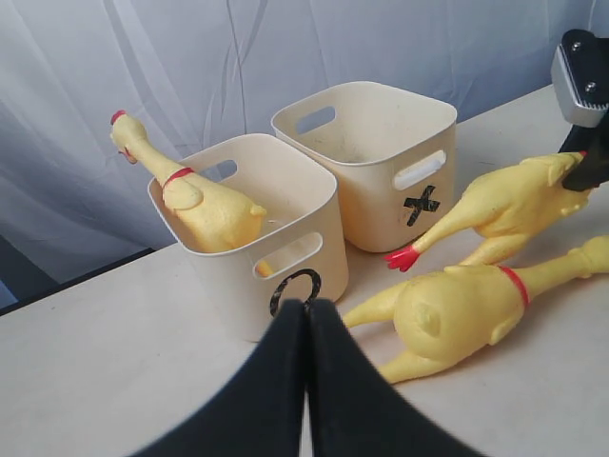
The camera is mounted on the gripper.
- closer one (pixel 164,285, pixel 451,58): pixel 164,285
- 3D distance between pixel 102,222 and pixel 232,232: 509mm
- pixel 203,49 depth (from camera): 759mm
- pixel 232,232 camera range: 537mm
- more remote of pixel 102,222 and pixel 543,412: pixel 102,222
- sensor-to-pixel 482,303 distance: 445mm
